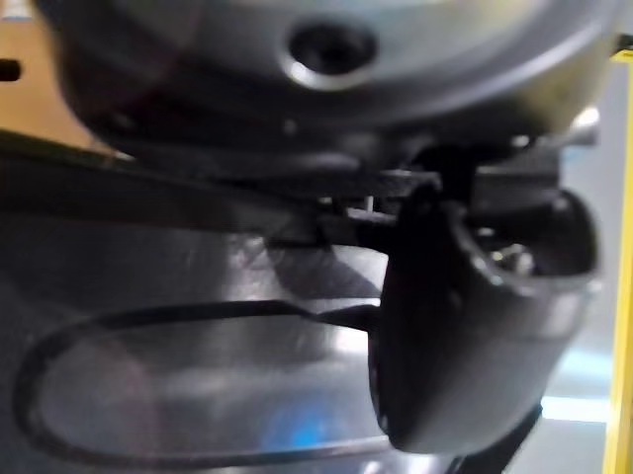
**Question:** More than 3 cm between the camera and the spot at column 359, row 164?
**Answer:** Yes

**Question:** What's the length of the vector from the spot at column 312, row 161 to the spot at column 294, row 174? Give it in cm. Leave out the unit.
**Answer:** 0.7

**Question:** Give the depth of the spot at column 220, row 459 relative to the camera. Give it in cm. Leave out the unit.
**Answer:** 10.3

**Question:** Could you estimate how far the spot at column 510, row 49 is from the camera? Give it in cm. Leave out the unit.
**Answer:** 4.3

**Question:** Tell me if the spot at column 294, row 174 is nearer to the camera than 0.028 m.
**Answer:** No

